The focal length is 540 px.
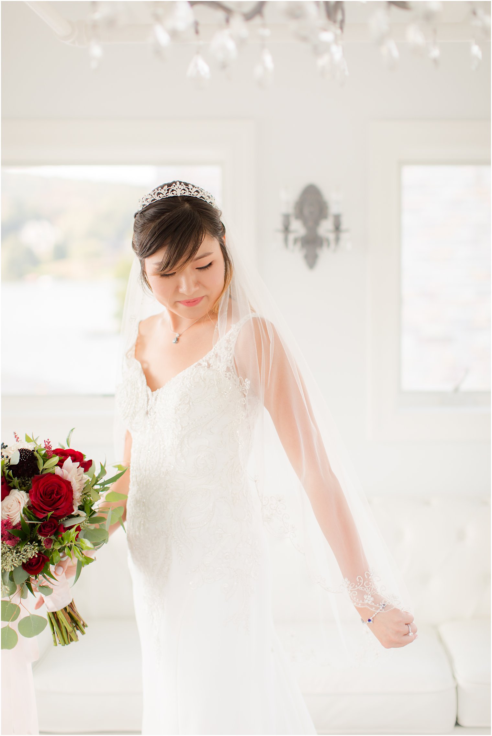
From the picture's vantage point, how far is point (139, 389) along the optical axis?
152 centimetres

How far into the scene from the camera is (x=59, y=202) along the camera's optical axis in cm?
305

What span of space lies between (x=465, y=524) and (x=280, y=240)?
1.71 metres

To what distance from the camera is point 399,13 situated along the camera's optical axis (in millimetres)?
2652

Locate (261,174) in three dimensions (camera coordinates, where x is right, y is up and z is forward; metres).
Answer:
(0.08, 1.01, 2.81)

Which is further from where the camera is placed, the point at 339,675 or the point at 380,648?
the point at 339,675

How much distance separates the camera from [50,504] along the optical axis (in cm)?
119

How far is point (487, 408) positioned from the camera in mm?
2996

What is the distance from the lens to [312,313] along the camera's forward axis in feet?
9.41

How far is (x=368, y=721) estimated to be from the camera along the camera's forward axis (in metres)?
2.11

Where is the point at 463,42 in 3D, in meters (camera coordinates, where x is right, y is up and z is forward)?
(1.11, 1.67, 2.77)

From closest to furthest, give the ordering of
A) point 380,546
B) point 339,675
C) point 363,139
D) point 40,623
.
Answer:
point 40,623 < point 380,546 < point 339,675 < point 363,139

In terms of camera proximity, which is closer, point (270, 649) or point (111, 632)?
point (270, 649)

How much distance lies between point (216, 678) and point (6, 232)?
2.64 meters

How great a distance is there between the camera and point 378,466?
9.66ft

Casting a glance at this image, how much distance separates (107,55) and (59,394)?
184 centimetres

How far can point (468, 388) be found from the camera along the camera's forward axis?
10.1 ft

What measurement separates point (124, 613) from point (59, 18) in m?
2.43

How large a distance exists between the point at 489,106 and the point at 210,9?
7.89ft

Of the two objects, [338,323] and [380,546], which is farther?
[338,323]

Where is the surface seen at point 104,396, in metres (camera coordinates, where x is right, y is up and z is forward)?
(-0.83, -0.17, 3.17)

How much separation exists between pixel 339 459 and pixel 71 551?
733mm

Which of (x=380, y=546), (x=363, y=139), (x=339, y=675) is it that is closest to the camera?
(x=380, y=546)
